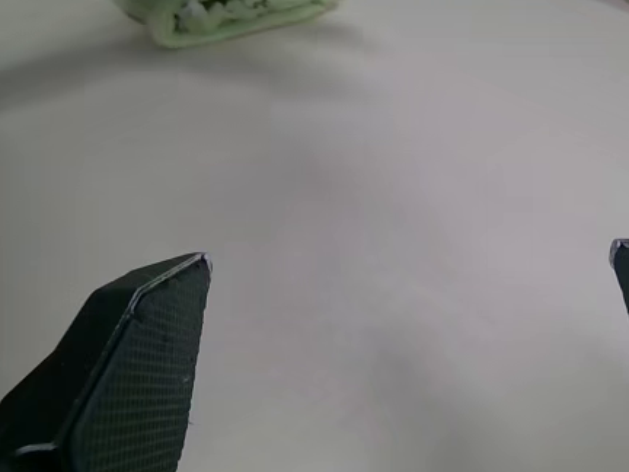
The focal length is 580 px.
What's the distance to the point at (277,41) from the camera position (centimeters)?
I'd say 45.9 centimetres.
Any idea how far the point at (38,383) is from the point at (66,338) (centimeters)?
0.7 centimetres or so.
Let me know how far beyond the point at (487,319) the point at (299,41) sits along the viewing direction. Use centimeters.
Roughly 22.4 centimetres.
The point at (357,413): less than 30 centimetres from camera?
Yes
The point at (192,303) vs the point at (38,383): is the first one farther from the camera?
Yes
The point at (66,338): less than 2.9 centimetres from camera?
No
